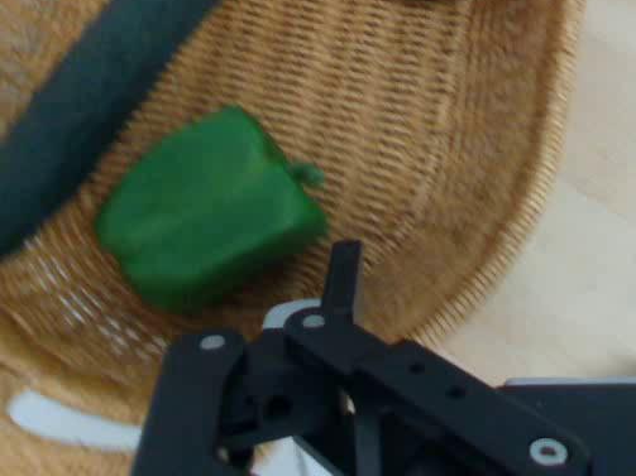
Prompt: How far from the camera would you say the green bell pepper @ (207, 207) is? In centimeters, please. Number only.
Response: 29

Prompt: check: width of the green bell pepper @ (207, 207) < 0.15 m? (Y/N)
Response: Y

